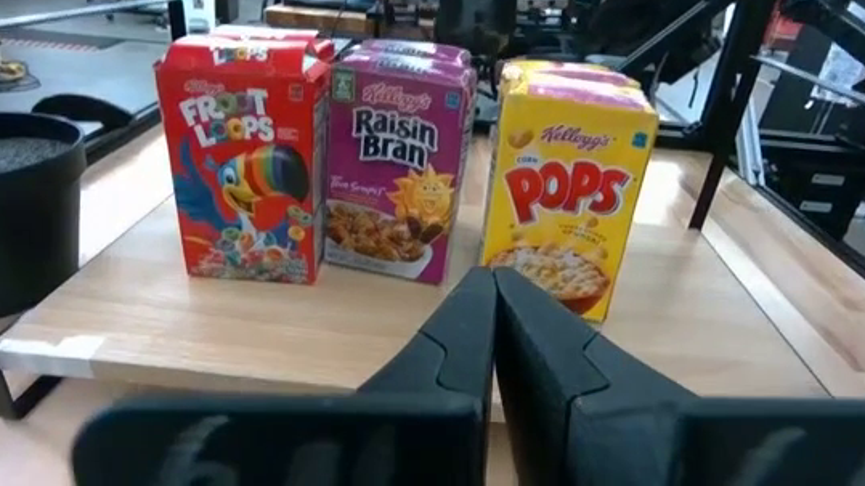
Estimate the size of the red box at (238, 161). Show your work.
Real size ≈ 13.2 cm
Endpoints: (234, 278), (244, 40)
Size in the image = √((244 − 234)² + (278 − 40)²) = 238 px
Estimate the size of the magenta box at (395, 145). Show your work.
Real size ≈ 12.7 cm
Endpoints: (377, 272), (408, 56)
Size in the image = √((408 − 377)² + (272 − 56)²) = 218 px
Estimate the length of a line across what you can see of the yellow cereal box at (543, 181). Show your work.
Real size ≈ 7.7 cm
Endpoints: (493, 168), (634, 205)
Size in the image = √((634 − 493)² + (205 − 168)²) = 146 px
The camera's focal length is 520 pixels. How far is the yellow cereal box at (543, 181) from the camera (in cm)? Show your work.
Distance = focal length × real size / size in the image = 520 × 7.7 / 146 = 27.4 cm
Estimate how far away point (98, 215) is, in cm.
42.5
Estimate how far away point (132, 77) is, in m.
3.47
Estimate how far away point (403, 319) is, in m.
0.28
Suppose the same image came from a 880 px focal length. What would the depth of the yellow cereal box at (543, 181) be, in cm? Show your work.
Distance = focal length × real size / size in the image = 880 × 7.7 / 146 = 46.4 cm
